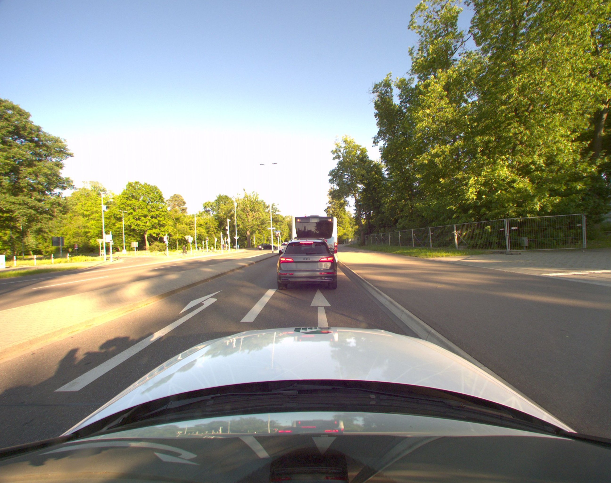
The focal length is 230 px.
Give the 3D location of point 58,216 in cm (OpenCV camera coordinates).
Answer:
(-2993, -279, 2723)

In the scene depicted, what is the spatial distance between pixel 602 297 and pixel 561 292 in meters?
0.58

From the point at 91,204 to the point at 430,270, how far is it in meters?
94.6

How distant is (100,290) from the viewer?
7080mm

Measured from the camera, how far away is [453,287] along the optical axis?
5.93 m

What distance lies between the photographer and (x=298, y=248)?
22.2 feet

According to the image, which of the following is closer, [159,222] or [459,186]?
[459,186]

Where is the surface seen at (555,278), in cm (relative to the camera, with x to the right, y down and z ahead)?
(663, 102, 618)

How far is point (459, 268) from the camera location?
9100 mm

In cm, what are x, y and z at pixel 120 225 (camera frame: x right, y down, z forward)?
(-5374, -420, 6499)

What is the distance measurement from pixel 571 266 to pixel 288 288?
963 cm

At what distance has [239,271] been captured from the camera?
12.1 metres

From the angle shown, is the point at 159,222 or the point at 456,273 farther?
the point at 159,222

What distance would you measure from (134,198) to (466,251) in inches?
3275

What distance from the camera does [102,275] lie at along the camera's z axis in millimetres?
12028

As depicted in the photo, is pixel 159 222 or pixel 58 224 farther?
pixel 159 222

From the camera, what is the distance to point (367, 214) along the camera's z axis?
46.3 meters

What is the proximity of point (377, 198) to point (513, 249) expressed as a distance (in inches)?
1045

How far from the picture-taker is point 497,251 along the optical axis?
13.6m

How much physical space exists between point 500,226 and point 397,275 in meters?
11.7

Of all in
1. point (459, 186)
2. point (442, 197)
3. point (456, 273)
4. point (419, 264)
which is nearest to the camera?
point (456, 273)

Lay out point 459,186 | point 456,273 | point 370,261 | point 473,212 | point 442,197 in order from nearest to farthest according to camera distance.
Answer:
point 456,273
point 370,261
point 473,212
point 459,186
point 442,197

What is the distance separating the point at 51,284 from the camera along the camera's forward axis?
945 centimetres
